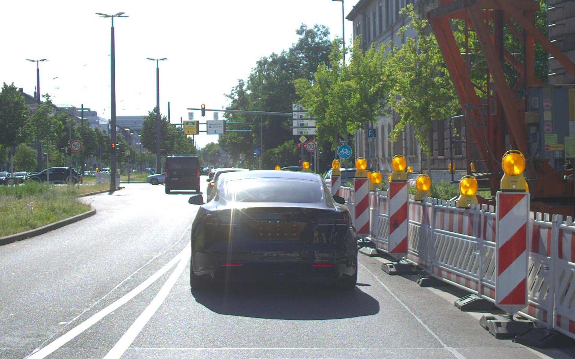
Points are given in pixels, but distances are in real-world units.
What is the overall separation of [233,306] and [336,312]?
1128 millimetres

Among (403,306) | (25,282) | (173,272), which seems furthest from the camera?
(173,272)

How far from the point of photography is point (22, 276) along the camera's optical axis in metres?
13.8

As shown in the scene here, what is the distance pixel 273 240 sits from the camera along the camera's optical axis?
36.9 ft

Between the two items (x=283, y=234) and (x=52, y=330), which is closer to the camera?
(x=52, y=330)

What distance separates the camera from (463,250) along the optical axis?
1196cm

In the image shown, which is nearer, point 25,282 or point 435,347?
point 435,347

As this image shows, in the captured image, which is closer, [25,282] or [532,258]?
[532,258]

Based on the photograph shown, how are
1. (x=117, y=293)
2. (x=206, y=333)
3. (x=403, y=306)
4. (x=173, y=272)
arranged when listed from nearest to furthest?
1. (x=206, y=333)
2. (x=403, y=306)
3. (x=117, y=293)
4. (x=173, y=272)

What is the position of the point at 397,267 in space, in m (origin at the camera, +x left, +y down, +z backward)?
(-1.57, 1.28, -14.48)

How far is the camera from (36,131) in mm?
50270

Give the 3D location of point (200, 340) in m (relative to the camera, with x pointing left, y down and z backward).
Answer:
(0.74, 1.42, -8.90)

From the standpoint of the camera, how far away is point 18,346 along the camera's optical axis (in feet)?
28.0

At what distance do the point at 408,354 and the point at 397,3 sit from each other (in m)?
54.1

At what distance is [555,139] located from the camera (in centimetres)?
1441

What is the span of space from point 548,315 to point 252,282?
136 inches

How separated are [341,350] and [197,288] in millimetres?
3547

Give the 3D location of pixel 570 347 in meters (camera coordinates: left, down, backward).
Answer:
(-2.36, 1.41, -8.50)

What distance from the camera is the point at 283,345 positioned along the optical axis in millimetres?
8842

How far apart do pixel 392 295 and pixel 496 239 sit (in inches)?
99.5

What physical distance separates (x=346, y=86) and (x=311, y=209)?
105ft

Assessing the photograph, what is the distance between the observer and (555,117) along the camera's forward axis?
47.3 ft

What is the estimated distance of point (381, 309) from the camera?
10927 millimetres
